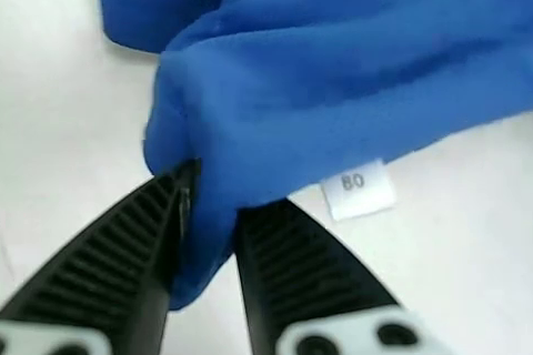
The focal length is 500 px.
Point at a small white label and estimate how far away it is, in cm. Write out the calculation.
Position in the image: (356, 188)
Edge pixels: (327, 203), (391, 181)
Apparent size = √((391 − 327)² + (203 − 181)²) = 68 px
Real size ≈ 2.6 cm
Depth = focal length × real size / apparent size = 500 × 2.6 / 68 = 19.1 cm
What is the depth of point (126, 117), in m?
0.204
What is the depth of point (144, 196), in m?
0.115
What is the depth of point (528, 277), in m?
0.193
